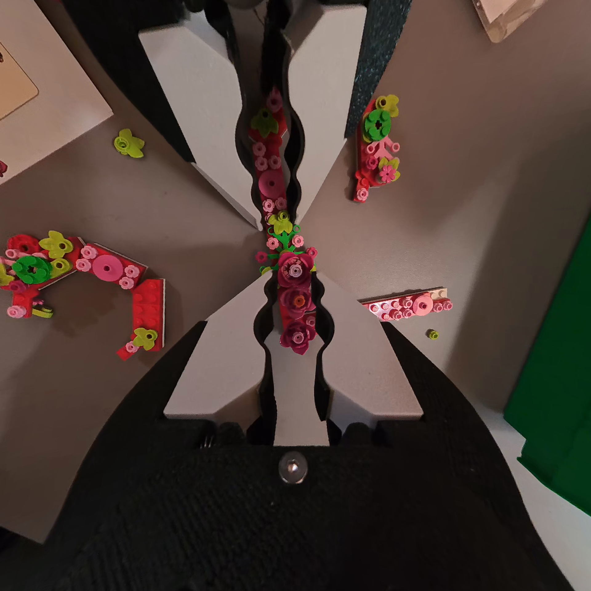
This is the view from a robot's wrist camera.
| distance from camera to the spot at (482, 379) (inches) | 8.6 |
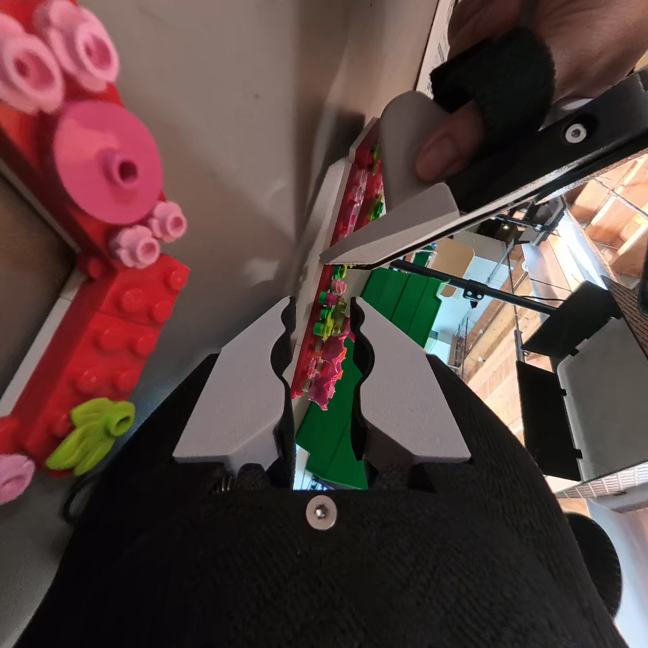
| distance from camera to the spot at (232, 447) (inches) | 2.6 |
